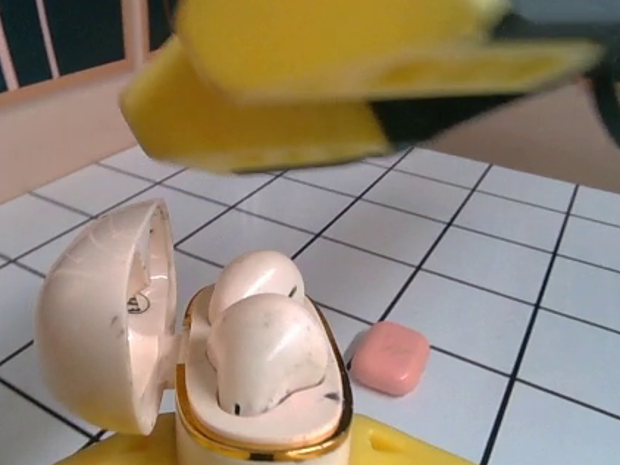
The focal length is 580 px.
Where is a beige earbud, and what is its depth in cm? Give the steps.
Location: (268, 343)
Opposite edges: (218, 374), (318, 321)
Size in pixels = √((318 - 218)² + (374 - 321)²) = 113 px
Physical size ≈ 1.3 cm
Distance from the camera = focal length × physical size / size in pixels = 580 × 1.3 / 113 = 6.7 cm
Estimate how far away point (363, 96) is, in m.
0.090
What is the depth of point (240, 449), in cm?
6.3
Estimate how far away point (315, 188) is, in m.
0.656
